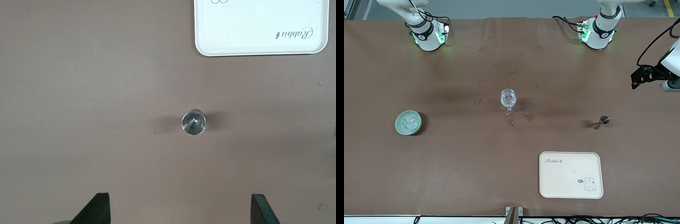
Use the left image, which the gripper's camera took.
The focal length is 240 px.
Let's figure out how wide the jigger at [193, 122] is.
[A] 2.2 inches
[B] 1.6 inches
[A]
